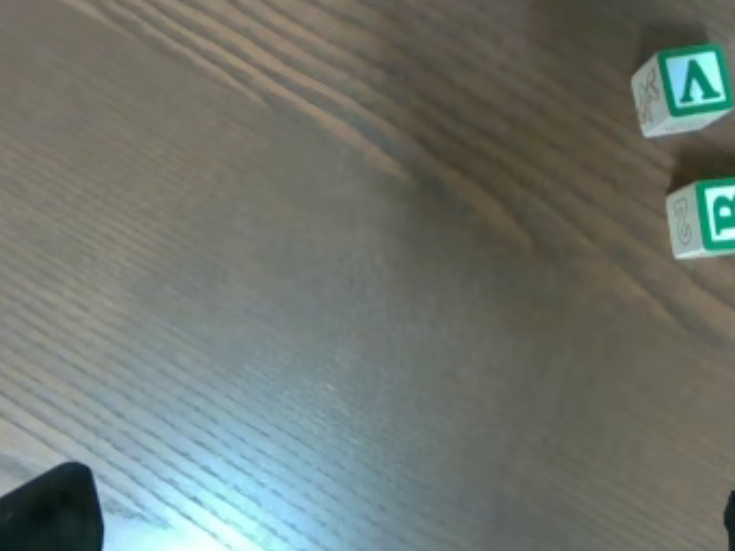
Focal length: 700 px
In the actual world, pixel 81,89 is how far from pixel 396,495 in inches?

9.1 in

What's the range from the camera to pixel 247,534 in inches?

12.1 in

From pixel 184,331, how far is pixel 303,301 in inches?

2.1 in

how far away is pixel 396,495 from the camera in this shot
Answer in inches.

12.1 in

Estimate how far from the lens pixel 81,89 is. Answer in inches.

12.7 in

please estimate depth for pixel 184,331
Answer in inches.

12.3 in

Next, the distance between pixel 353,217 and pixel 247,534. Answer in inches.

5.7 in

